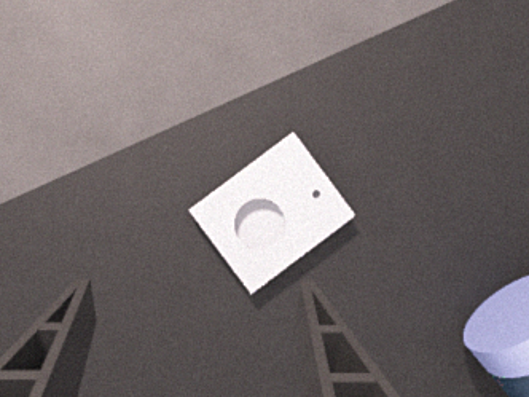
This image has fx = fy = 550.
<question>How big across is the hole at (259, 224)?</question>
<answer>2.6 cm</answer>
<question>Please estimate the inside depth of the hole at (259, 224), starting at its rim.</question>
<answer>0.8 cm</answer>
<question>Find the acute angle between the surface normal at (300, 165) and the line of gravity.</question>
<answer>0 degrees</answer>
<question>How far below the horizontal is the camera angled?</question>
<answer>85 degrees</answer>
